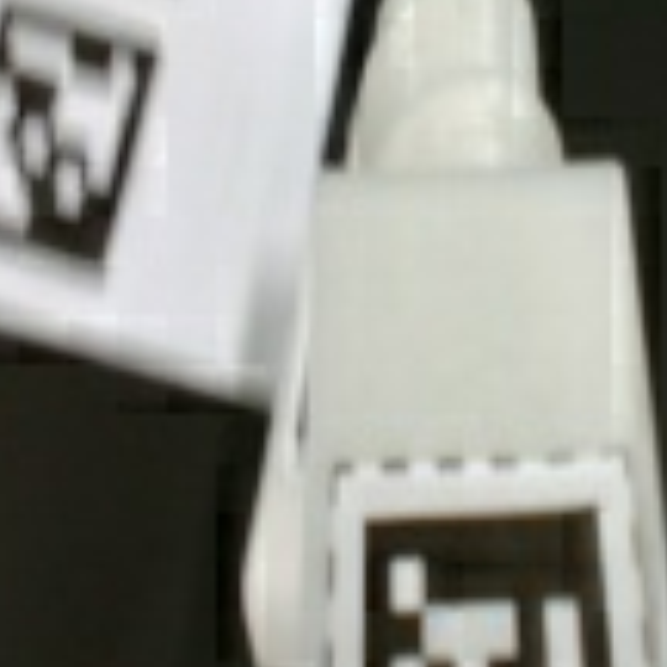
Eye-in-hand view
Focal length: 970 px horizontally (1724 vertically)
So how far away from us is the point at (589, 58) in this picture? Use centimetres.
27.4
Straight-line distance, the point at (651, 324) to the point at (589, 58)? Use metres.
0.051
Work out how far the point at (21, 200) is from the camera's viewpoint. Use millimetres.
269
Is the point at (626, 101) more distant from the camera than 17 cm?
yes
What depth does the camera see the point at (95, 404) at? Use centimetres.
25.0
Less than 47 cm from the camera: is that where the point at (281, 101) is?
yes
